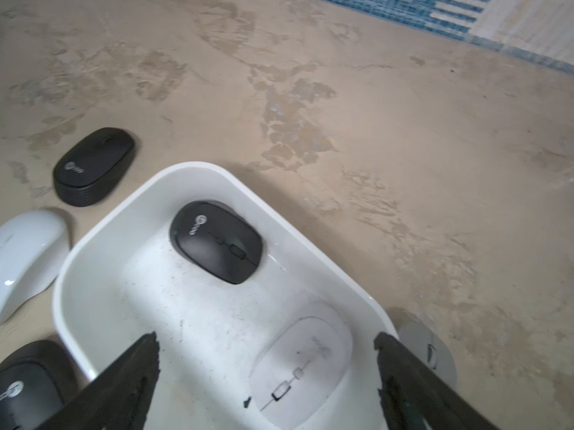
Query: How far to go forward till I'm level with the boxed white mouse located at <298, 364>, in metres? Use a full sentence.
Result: Along the gripper's pointing direction, the boxed white mouse located at <298, 364> lies ahead of the fingertips by 0.065 metres.
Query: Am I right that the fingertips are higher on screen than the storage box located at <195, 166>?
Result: No.
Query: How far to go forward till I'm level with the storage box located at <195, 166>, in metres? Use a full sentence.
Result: Along the gripper's pointing direction, the storage box located at <195, 166> lies ahead of the fingertips by 0.157 metres.
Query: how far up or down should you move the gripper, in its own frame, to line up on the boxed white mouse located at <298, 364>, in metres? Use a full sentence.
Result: The gripper's vertical error to the boxed white mouse located at <298, 364>, expressed in its own frame, is 0.107 metres down.
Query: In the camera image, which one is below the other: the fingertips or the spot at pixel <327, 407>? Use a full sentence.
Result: The spot at pixel <327, 407> appears below the fingertips in the camera image.
